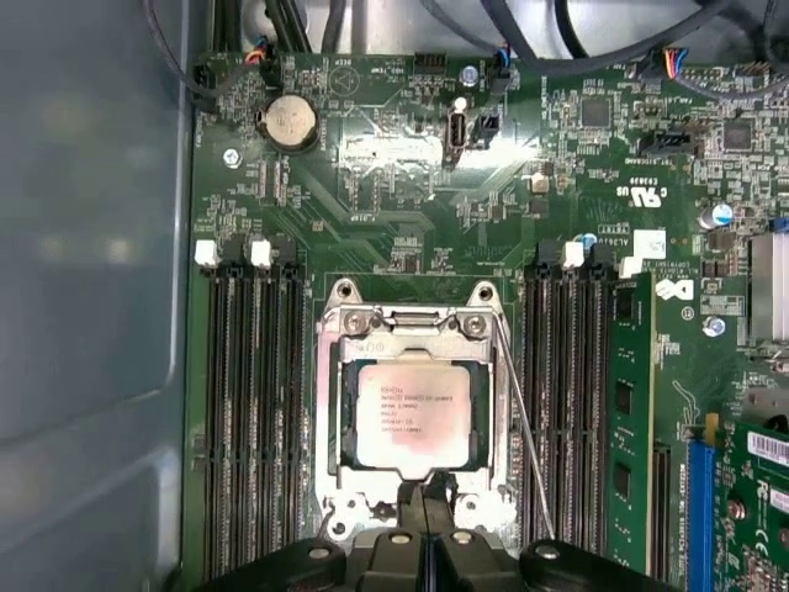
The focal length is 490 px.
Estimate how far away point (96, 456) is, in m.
0.141
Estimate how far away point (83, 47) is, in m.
0.129
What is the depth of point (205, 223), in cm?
19.6
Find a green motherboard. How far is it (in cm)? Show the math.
Pixel: (407, 184)
Opposite edges: (189, 321), (753, 323)
Size in pixels = sqrt((753 - 189)^2 + (323 - 321)^2) = 564 px
Real size: about 22.6 cm
Distance from the camera = focal length * real size / size in pixels = 490 * 22.6 / 564 = 19.6 cm
